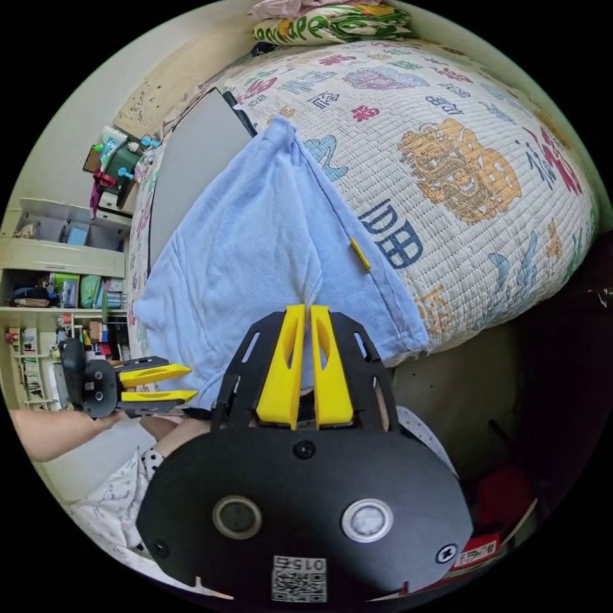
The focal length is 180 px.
depth from camera for the surface at (329, 409)
I need it in cm.

6.1 cm

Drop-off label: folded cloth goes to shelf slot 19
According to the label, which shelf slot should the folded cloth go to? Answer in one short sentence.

The folded cloth should go to shelf slot 19.

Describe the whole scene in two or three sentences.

A fisheye view shows a bed with a white quilted cover printed with colourful characters and figures, and a light blue cloth lying near its edge. Two black grippers with yellow fingers are at the cloth, and a person's arm is visible on the left. Shelves filled with assorted items stand in the background.

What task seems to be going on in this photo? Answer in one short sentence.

Someone seems to be folding or arranging a piece of light blue cloth on a bed using grippers.

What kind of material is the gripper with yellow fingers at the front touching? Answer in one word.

Fabric

Compute the depth of the spot @ (255, 255) in camera coordinates. I need it in cm.

19.9 cm

